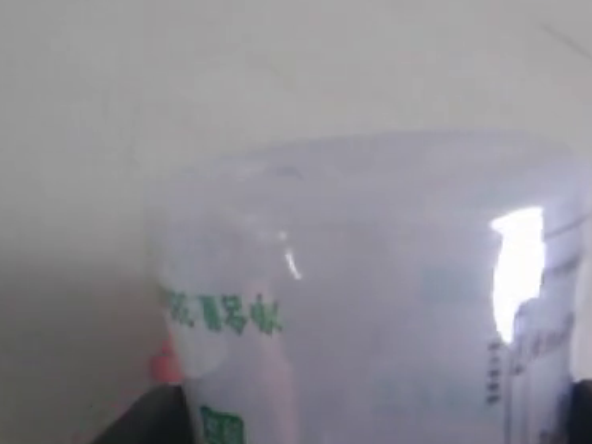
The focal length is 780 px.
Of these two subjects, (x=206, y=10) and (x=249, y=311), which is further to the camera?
(x=206, y=10)

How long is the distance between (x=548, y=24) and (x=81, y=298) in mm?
211

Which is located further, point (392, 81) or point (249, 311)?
point (392, 81)

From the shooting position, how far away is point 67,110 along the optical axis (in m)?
0.26

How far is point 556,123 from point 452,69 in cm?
5.2

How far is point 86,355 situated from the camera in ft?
0.87

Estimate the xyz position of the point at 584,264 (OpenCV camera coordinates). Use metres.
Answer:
(0.121, 0.018, 0.319)

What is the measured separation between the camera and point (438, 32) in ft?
1.00

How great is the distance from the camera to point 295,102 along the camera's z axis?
0.938ft

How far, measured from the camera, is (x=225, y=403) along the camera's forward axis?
0.09 metres

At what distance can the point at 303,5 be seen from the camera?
0.941 feet

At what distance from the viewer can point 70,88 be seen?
0.26m

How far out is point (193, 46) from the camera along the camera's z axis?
0.28 meters

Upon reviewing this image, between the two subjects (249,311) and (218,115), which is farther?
(218,115)

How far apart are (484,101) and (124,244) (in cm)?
14.9

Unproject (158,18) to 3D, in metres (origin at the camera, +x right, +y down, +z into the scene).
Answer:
(-0.046, -0.069, 0.272)

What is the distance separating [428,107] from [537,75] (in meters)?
0.05

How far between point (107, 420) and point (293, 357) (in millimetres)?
199

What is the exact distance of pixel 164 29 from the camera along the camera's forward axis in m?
0.27

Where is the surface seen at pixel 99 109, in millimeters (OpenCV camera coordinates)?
(-64, -37, 266)
